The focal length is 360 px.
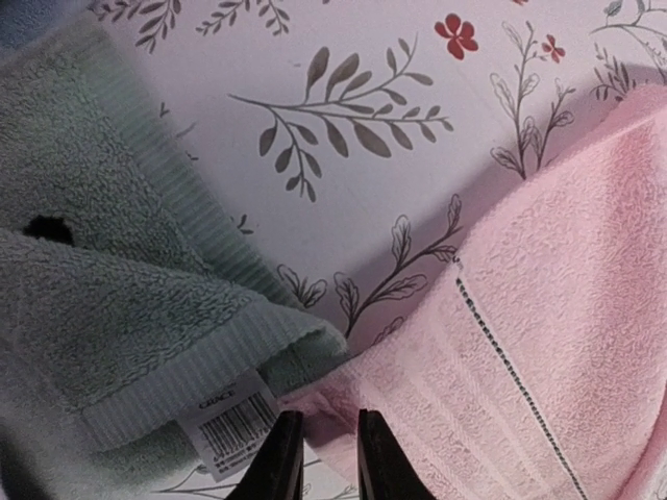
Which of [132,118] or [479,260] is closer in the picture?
[132,118]

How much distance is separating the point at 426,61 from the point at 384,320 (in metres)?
0.085

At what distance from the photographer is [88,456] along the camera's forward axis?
7.7 cm

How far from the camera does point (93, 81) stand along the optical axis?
80 millimetres

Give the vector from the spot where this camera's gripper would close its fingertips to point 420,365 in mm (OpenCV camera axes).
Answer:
(29, -12, 16)

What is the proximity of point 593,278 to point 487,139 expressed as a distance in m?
0.071

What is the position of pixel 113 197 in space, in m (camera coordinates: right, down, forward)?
(-0.060, -0.013, 0.085)

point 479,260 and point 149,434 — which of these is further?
point 479,260

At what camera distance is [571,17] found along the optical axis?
106 millimetres

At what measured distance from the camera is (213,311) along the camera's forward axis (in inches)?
3.42

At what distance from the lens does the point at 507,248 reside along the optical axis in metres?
0.109

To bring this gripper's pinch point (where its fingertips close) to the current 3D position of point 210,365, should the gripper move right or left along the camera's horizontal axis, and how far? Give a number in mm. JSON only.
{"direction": "left", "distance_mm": 31}

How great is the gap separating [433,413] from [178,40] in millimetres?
150

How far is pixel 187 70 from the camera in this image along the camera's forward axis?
0.305ft

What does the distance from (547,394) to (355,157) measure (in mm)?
120

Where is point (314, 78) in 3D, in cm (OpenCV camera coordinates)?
(-0.5, -5.0, 9.8)

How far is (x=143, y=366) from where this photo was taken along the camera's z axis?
0.079m

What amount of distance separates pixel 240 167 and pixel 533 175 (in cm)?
9.9

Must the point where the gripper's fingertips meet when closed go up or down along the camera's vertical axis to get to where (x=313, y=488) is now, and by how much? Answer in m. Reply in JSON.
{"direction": "down", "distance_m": 0.042}

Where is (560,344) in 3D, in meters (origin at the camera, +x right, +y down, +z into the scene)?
(0.090, 0.039, 0.116)

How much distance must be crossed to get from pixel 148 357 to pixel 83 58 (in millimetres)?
87

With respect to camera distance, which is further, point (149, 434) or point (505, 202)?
point (505, 202)

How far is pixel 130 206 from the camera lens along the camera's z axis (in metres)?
0.088

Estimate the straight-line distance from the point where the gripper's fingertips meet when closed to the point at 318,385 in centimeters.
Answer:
1.2

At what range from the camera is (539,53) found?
106 mm
